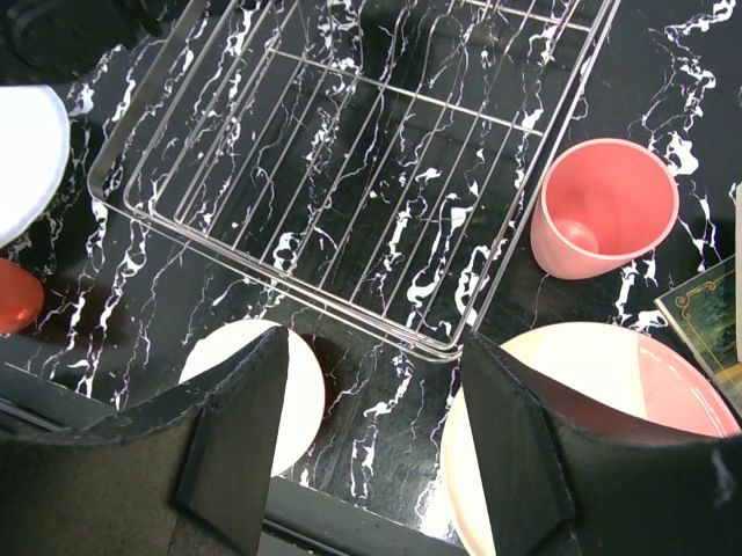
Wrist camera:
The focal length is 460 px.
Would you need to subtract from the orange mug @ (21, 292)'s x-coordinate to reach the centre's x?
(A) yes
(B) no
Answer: B
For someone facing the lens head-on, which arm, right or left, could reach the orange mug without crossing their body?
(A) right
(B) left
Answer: A
